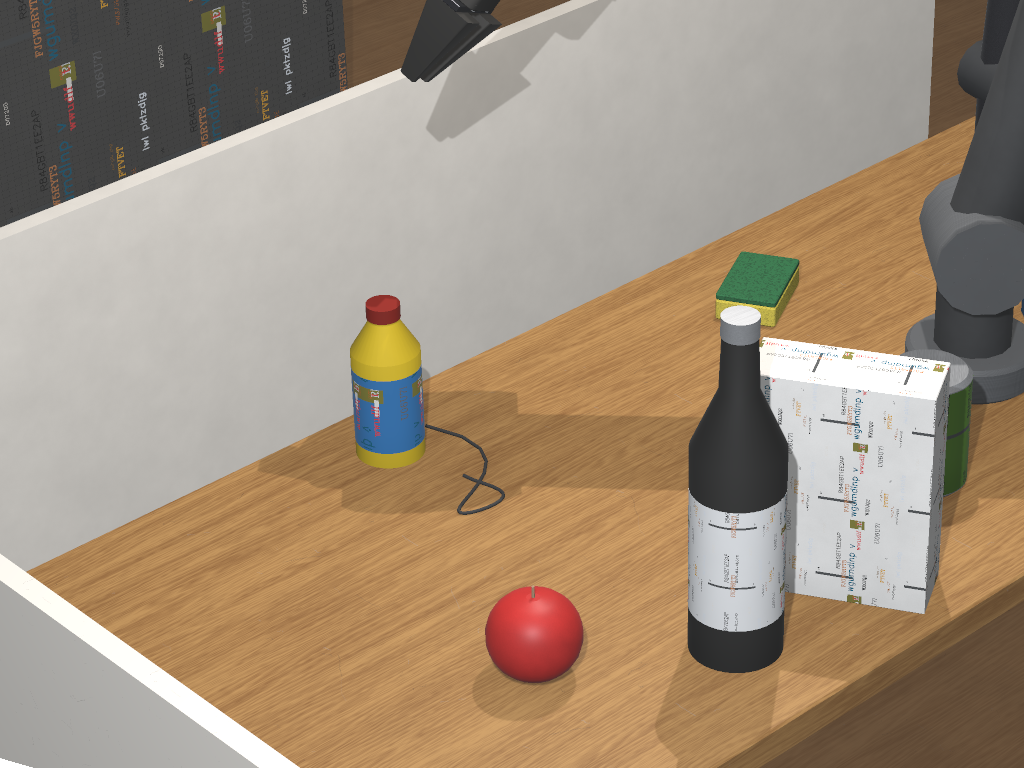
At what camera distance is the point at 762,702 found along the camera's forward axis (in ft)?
7.476

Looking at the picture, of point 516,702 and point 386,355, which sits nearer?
point 516,702

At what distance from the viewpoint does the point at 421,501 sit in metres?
2.535

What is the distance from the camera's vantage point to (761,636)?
2.299 m

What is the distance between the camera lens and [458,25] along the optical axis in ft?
8.103

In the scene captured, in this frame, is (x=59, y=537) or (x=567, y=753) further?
(x=59, y=537)

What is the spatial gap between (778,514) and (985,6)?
3167mm

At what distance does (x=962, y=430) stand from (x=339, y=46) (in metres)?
2.269

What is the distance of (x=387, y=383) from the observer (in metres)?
2.537

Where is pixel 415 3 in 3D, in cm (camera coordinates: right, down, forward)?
(-17.5, -68.8, 533.4)

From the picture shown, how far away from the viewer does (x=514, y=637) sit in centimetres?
226.8

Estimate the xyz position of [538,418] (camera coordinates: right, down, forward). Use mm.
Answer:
(24, 31, 2646)

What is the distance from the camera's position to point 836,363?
2.318 metres

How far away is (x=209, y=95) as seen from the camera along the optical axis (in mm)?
4444

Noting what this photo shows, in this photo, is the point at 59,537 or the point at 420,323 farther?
the point at 420,323

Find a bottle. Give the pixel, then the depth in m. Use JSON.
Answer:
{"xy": [387, 388], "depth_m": 2.539}

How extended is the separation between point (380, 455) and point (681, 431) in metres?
0.270

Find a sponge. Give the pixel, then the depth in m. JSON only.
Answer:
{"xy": [759, 285], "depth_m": 2.788}

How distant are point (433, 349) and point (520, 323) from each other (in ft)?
0.413
